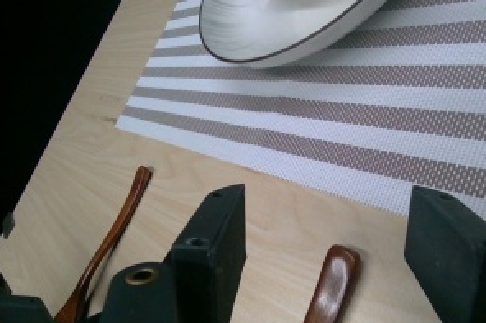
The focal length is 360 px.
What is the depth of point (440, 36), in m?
0.17
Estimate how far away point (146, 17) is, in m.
0.43
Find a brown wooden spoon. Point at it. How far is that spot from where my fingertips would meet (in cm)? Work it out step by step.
Where the fingertips would meet: at (319, 205), depth ≈ 11.2 cm
Brown wooden spoon: at (322, 312), depth ≈ 14.8 cm
Ahead = object depth - fingertip depth = 14.8 - 11.2 = 3.6 cm
Right of the fingertips ≈ 0.4 cm
Down from the fingertips ≈ 4.6 cm
Straight-line distance = sqrt(ahead^2 + right^2 + down^2) = sqrt(3.6^2 + 0.4^2 + 4.6^2) = 5.9 cm
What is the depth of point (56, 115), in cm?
54.2
